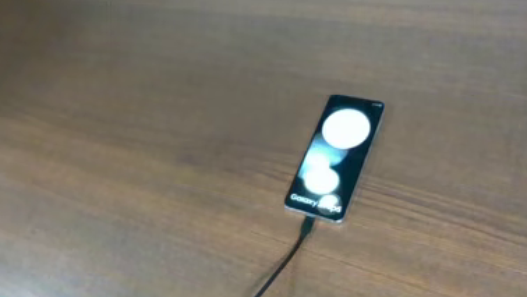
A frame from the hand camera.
(1) Grasp planning: width of the phone?
Solution: 7.1 cm.
(2) What distance is the phone from the camera at?
Solution: 51.6 cm.
